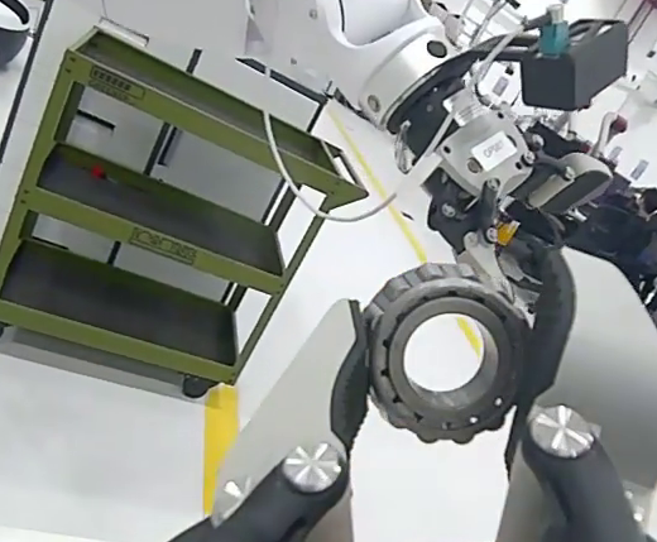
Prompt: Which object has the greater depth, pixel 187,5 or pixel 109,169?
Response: pixel 109,169

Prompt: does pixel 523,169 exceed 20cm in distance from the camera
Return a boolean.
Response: true

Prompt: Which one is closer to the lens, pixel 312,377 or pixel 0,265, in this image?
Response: pixel 312,377

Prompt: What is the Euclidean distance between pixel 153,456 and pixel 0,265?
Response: 55cm

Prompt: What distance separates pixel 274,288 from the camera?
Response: 152cm

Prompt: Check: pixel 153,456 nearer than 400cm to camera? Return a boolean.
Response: true

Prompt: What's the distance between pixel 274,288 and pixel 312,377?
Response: 142cm

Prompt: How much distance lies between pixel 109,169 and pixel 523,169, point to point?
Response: 139cm

